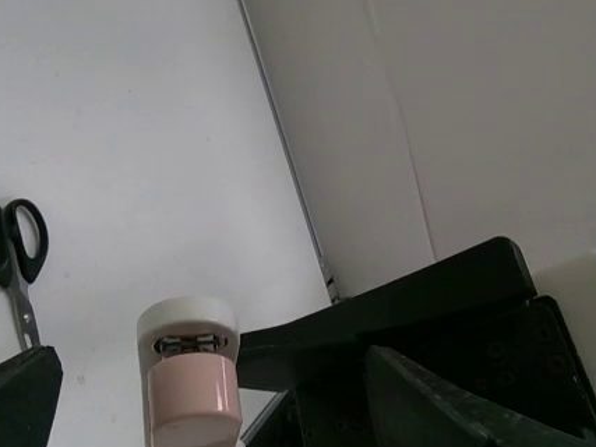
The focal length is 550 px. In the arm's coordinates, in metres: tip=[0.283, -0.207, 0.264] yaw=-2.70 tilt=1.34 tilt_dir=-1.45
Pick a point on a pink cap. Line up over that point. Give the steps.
Pink cap: at (193, 387)
Where the gripper would land: (211, 356)
Gap right in the picture ≈ -0.021 m
Gap up in the picture ≈ -0.011 m
Picture right, in the arm's axes = (cos(yaw), sin(yaw)) = (cos(-2.70), sin(-2.70)) = (-0.904, -0.427)
Picture up, in the arm's axes = (-sin(yaw), cos(yaw)) = (0.427, -0.904)
Move = gap right × picture right + gap up × picture up = -0.021 × (-0.904, -0.427) + (-0.011) × (0.427, -0.904) = (0.014, 0.019) m
Target = tip + move = (0.283, -0.207) + (0.014, 0.019) = (0.297, -0.188) m
Distance to move = √(0.014² + 0.019²) = 0.024 m
Lined up to begin with (within 0.02 m)? 0.024 ≥ 0.02, so no
